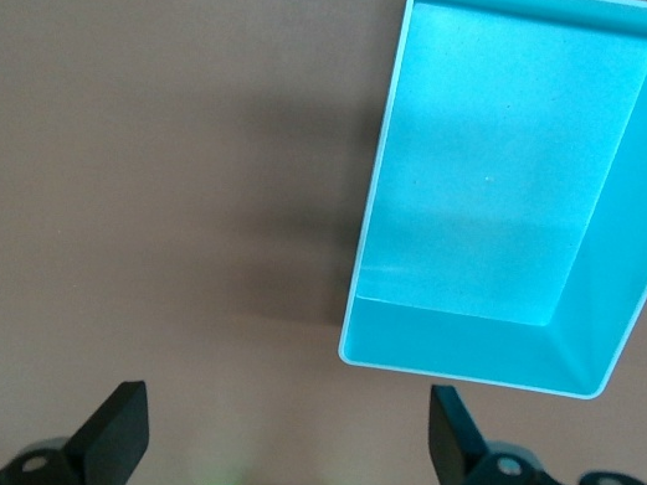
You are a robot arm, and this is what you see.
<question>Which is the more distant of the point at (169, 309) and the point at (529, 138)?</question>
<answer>The point at (169, 309)</answer>
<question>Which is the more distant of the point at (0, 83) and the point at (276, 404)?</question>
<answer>The point at (276, 404)</answer>
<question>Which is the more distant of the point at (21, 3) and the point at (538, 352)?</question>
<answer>The point at (538, 352)</answer>
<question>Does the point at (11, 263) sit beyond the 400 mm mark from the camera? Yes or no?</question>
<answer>Yes</answer>
